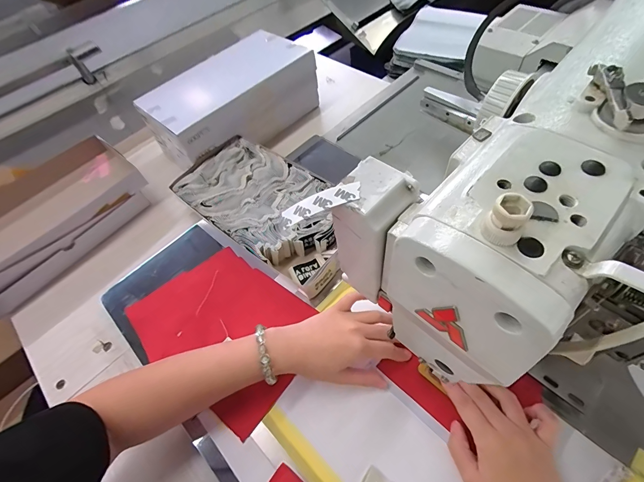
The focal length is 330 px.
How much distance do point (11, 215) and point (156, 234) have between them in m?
0.235

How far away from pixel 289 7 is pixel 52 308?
1.326m

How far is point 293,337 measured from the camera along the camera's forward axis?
359mm

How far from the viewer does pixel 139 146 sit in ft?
2.332

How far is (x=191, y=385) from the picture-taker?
12.97 inches

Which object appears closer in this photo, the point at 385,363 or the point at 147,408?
the point at 147,408

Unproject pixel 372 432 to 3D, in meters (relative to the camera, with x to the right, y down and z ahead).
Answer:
(0.054, 0.203, 0.352)

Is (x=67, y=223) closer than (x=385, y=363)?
No

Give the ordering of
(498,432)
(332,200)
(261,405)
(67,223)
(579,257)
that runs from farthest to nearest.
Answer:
(67,223) > (261,405) > (498,432) > (332,200) > (579,257)

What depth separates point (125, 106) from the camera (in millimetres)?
922

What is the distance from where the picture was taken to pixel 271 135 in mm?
684

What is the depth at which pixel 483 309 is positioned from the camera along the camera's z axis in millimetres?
178

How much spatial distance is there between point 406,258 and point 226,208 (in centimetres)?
37.4

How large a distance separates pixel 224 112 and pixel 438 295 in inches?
19.69

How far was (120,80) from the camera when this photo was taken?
3.273 ft

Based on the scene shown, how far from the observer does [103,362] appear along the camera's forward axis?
0.455 m

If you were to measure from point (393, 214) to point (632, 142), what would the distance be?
151 millimetres

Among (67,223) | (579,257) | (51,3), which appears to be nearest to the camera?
(579,257)

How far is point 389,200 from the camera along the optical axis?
0.717 ft

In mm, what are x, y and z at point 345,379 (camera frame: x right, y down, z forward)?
(26, 151, 364)

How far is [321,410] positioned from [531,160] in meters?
0.321

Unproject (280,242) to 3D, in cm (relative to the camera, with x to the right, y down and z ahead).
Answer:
(-5.9, 0.2, 46.8)

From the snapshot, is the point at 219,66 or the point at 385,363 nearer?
the point at 385,363
